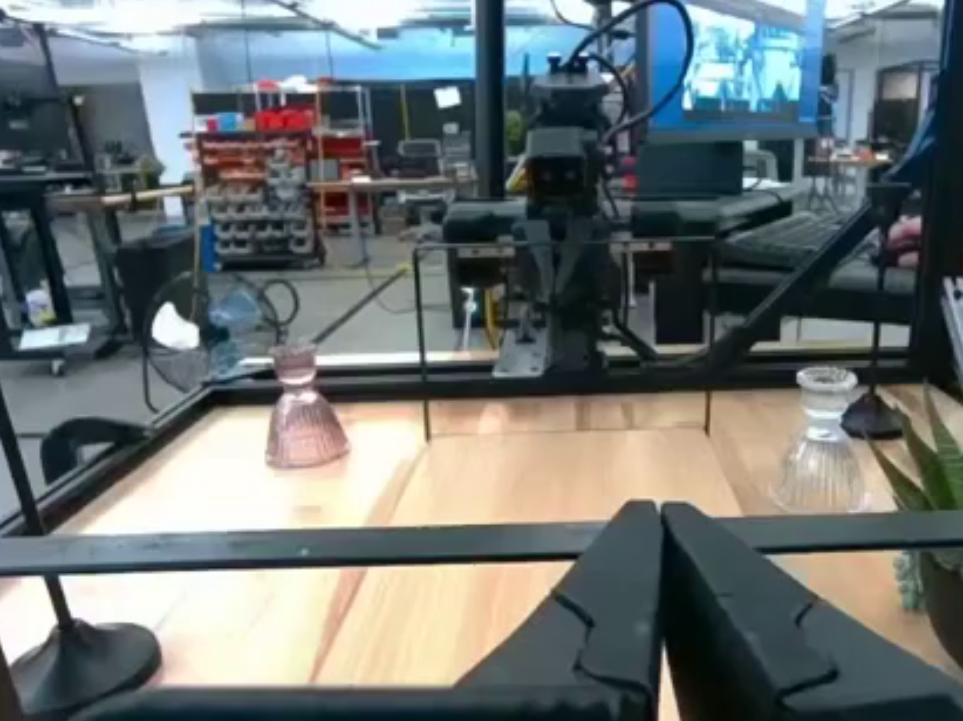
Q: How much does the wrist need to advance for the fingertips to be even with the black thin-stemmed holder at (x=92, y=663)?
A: 18.2 cm
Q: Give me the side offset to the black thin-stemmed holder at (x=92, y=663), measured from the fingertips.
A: left 23.7 cm
